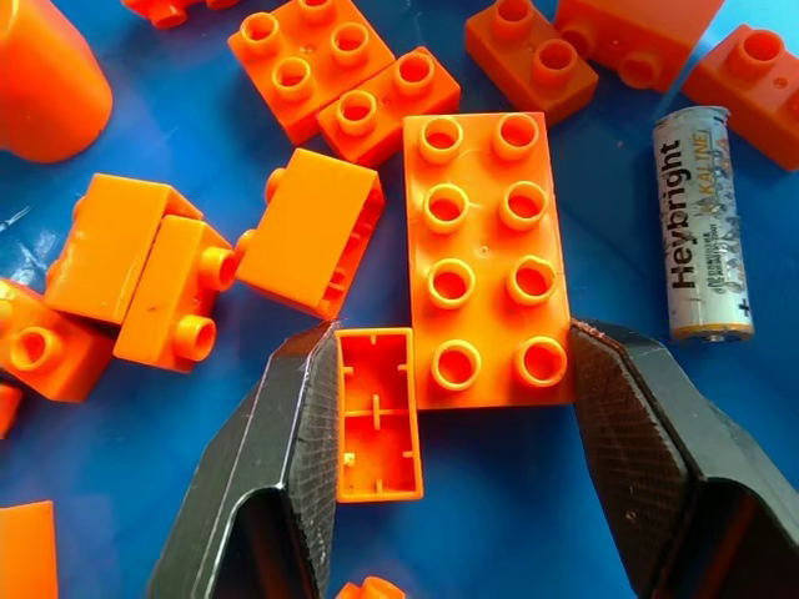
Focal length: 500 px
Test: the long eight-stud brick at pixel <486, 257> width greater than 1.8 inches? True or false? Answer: false
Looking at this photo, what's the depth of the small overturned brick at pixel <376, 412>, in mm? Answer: 94 millimeters
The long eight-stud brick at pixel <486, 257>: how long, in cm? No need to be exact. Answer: 6 centimeters
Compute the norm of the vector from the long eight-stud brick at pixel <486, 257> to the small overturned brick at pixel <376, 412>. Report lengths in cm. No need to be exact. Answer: 4 centimeters
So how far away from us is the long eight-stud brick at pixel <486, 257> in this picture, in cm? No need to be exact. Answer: 10 centimeters
